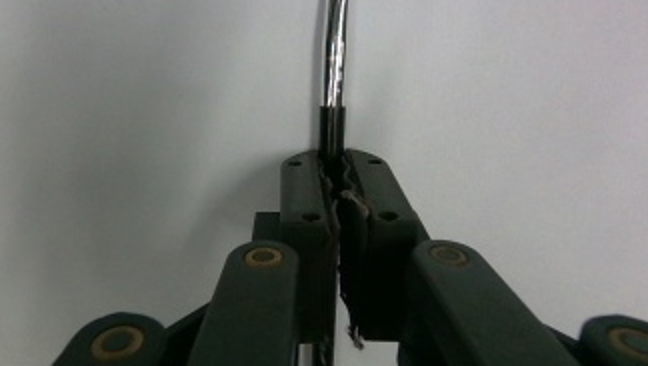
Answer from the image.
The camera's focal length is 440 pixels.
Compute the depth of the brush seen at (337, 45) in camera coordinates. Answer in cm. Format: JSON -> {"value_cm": 9.8}
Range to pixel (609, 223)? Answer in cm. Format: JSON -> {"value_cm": 11.7}
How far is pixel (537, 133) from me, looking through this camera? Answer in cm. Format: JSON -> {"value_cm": 10.8}
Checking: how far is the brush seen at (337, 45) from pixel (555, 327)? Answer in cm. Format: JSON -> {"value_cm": 9.7}
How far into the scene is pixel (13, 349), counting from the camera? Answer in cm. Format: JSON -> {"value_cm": 11.3}
